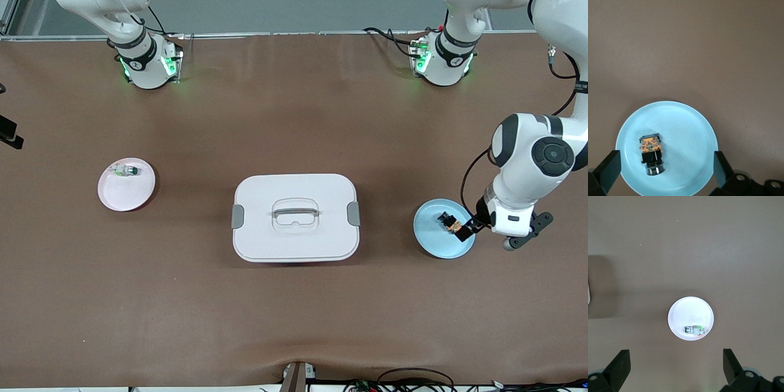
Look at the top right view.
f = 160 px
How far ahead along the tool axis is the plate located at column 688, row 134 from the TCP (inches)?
approximately 5.3 inches
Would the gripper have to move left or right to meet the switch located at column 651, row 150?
left
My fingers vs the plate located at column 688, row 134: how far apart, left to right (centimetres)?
right 3.2 centimetres
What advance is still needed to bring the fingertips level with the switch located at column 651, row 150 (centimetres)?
approximately 10.7 centimetres
